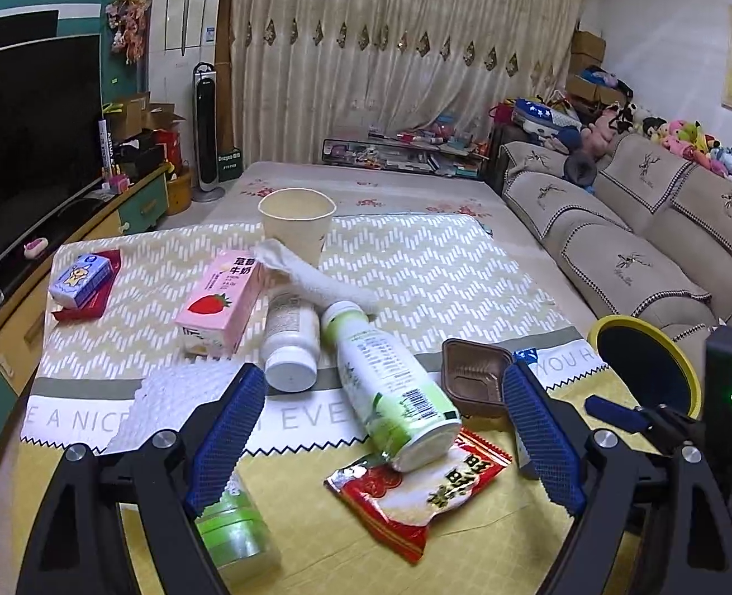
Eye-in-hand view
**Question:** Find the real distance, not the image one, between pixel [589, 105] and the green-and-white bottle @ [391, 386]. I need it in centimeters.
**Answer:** 281.1 centimeters

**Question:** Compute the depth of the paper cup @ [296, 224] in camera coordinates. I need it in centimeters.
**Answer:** 32.4 centimeters

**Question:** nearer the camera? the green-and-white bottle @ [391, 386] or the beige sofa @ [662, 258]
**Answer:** the green-and-white bottle

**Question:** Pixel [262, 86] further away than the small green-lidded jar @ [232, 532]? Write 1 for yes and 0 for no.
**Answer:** 1

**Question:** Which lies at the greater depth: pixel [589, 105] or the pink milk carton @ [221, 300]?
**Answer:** pixel [589, 105]

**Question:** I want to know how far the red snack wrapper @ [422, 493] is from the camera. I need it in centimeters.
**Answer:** 19.0 centimeters

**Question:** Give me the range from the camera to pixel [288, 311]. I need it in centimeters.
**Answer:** 27.1 centimeters

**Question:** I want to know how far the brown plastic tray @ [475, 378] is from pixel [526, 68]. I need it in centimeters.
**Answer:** 300.6 centimeters

